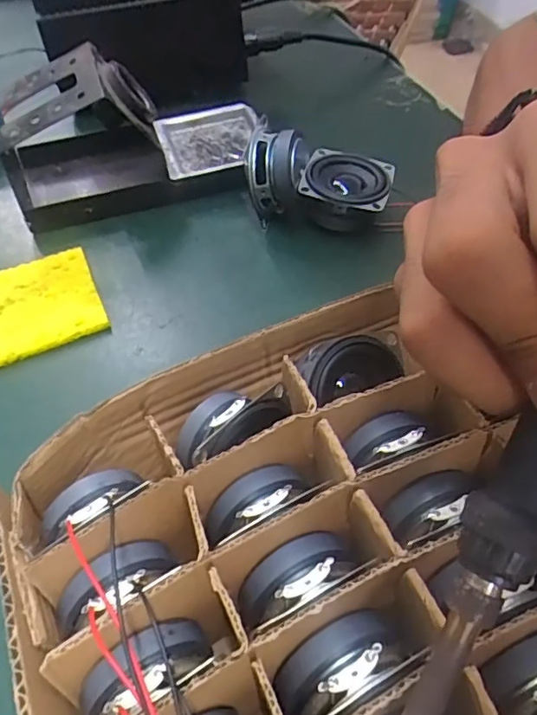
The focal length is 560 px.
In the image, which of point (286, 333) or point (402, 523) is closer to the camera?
point (402, 523)

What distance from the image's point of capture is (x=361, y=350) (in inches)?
9.44

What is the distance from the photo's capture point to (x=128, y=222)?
356 millimetres

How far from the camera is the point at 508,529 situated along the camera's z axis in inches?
5.48

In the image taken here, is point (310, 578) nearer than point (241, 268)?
Yes

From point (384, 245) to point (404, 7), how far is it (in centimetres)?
84.3

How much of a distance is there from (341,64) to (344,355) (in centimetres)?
33.4

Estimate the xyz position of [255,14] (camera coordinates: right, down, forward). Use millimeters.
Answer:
(-11, -301, 491)

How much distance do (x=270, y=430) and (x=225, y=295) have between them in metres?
0.132

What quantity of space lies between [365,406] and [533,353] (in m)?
0.090

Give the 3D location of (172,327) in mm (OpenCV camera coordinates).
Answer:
(-52, -16, 307)

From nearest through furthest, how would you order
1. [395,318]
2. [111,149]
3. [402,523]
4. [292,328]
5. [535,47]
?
[402,523] < [292,328] < [395,318] < [535,47] < [111,149]

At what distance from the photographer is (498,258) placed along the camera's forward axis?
12.4 centimetres

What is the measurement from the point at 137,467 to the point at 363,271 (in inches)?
6.86

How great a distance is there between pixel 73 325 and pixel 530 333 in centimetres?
23.8

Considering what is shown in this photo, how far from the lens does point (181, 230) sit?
0.352 metres

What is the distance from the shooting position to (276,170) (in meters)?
0.325

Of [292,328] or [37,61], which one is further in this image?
[37,61]

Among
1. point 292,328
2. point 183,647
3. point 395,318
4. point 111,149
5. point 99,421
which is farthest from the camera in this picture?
point 111,149

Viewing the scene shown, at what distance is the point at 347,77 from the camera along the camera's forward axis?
47.5 centimetres

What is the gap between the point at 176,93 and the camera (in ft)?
1.424

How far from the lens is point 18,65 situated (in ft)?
1.463

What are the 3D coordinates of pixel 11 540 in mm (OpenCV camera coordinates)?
(-85, 61, 186)
